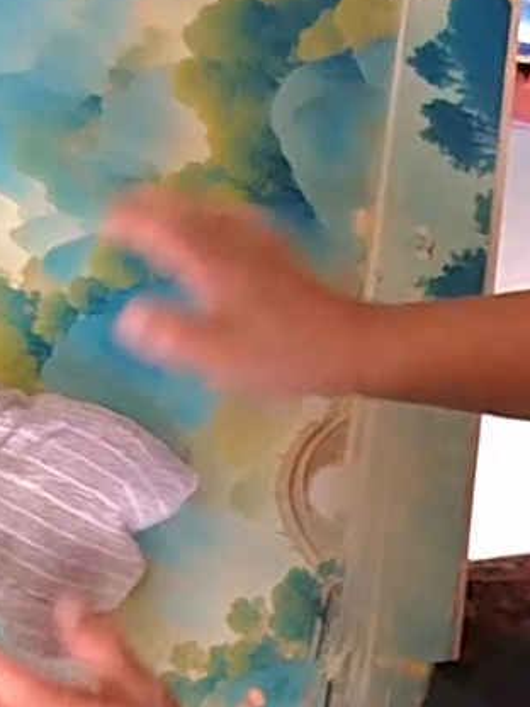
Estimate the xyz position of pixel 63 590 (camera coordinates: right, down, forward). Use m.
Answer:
(-0.100, 0.118, 0.464)

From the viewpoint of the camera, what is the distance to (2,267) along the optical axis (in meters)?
0.571

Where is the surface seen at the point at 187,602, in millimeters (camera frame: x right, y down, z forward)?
(-42, 136, 513)

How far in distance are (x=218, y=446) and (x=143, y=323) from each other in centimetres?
11.9

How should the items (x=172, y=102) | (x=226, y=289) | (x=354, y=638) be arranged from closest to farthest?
1. (x=226, y=289)
2. (x=354, y=638)
3. (x=172, y=102)

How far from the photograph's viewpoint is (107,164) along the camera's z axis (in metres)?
0.599

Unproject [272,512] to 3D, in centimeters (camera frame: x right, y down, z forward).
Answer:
(0.4, 8.9, 53.5)

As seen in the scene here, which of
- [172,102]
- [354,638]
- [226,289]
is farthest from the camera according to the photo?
[172,102]

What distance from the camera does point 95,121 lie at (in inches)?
23.91

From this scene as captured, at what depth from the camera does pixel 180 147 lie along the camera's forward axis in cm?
60.8

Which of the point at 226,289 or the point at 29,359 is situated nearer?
the point at 226,289

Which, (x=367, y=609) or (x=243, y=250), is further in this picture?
(x=367, y=609)

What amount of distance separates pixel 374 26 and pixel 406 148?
9.0 centimetres

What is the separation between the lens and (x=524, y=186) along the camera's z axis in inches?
61.31

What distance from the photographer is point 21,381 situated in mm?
547

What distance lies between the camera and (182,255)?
1.510 ft

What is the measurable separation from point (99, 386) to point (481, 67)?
31.8 cm

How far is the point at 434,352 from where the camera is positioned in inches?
16.90

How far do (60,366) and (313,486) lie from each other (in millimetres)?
163

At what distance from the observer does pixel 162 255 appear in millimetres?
464

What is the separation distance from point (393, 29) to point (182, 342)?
30.9cm

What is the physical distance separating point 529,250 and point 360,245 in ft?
3.549

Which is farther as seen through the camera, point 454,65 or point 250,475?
point 454,65
